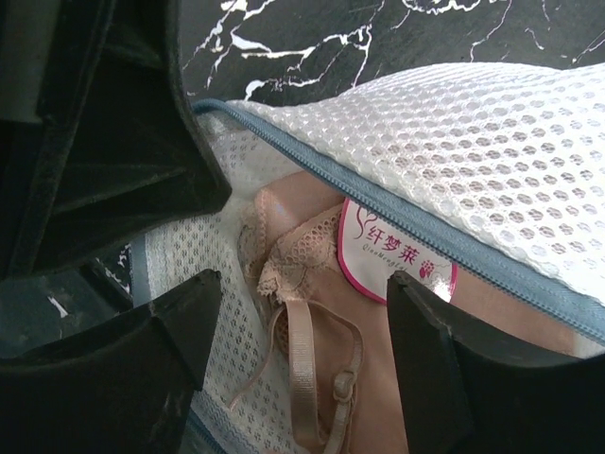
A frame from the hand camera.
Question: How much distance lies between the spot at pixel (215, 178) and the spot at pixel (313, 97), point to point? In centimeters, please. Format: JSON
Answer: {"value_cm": 8.3}

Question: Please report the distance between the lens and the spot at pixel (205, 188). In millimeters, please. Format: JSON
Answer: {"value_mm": 147}

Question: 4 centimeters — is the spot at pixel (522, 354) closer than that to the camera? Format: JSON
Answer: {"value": false}

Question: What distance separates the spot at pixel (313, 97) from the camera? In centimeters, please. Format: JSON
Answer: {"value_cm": 20.3}

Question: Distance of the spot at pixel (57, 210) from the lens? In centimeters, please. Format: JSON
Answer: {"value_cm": 9.7}

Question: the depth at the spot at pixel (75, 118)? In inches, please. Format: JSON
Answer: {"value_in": 3.0}

